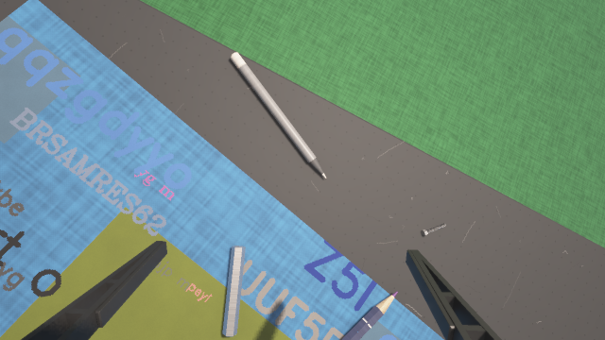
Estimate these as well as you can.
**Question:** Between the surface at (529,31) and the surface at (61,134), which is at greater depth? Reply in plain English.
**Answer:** The surface at (529,31), by depth.

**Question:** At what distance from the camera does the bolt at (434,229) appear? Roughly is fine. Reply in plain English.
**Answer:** The depth is 0.26 m.

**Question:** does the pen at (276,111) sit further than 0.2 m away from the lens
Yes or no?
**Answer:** Yes.

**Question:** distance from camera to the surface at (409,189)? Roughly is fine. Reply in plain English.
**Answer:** It's roughly 0.26 m from the lens.

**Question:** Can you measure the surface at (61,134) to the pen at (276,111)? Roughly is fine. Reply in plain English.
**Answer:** Roughly 0.15 m.

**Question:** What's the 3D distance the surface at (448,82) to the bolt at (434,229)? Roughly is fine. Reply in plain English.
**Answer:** Just about 1.04 m.

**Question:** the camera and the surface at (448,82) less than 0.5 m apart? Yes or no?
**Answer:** No.

